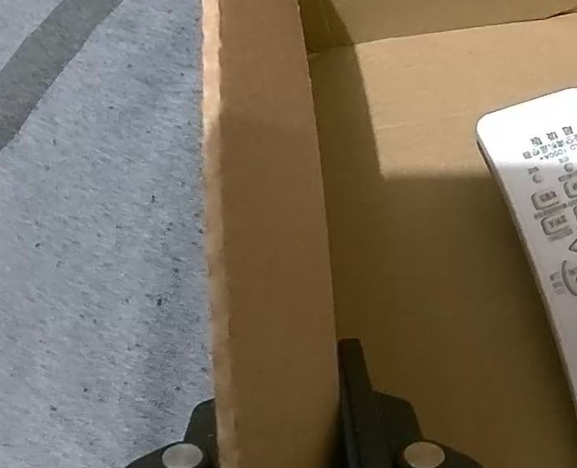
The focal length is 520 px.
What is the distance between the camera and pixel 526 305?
6.31 inches

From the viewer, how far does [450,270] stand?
17.1cm

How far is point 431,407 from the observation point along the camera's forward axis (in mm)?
157

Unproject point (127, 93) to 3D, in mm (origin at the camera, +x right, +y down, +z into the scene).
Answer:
(-78, -68, 237)

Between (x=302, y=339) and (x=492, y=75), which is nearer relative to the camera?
(x=302, y=339)

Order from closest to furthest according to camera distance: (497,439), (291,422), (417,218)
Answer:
(291,422)
(497,439)
(417,218)

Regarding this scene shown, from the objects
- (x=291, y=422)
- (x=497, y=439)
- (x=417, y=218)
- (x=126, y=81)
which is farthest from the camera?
(x=126, y=81)

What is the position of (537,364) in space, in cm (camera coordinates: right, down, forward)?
(8.1, 4.3, 15.3)

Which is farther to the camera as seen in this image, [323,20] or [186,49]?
[186,49]

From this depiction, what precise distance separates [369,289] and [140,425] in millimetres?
98

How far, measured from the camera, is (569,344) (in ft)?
0.449

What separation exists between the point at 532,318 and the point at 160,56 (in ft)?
0.666

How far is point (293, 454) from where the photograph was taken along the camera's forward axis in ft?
0.256

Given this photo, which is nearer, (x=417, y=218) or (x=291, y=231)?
(x=291, y=231)

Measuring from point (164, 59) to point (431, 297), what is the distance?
0.552 feet

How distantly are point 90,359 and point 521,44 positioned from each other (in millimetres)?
219

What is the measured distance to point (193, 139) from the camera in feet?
0.710

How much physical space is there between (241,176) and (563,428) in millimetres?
135

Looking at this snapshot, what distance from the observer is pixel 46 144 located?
0.237m

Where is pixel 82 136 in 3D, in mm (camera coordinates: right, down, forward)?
(-99, -47, 233)

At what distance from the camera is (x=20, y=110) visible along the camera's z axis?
25.2 centimetres

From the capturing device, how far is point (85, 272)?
0.672 ft

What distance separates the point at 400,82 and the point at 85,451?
19.3 centimetres
